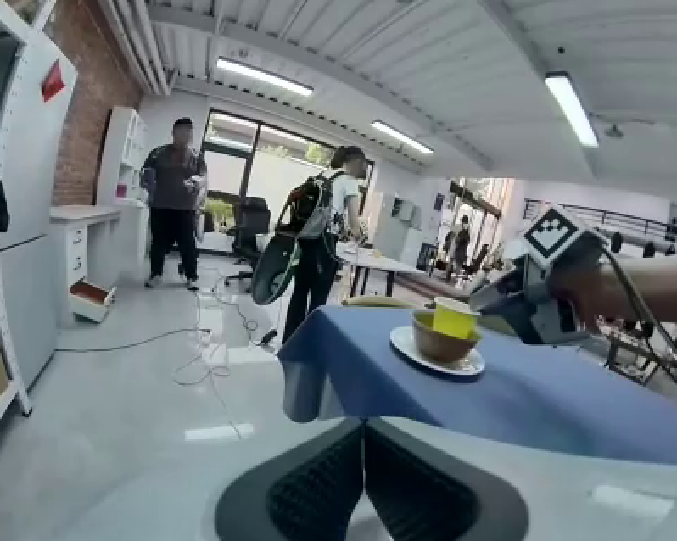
**farther from camera: the spot at <553, 153> or the cup at <450, 321>? Answer in a sentence.**
Of the two, the spot at <553, 153> and the cup at <450, 321>, the farther is the spot at <553, 153>.

**The spot at <197, 94> or the spot at <253, 131>: which one is farther away from the camera? Answer in a sentence.**
Looking at the spot at <197, 94> and the spot at <253, 131>, the one further back is the spot at <253, 131>.

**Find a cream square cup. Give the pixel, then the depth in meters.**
I can't answer that: there isn't a cream square cup in the photo.

**Quick one: depth of the spot at <542, 89>? Answer in a sentence.**
In this image, the depth of the spot at <542, 89> is roughly 1.92 meters.

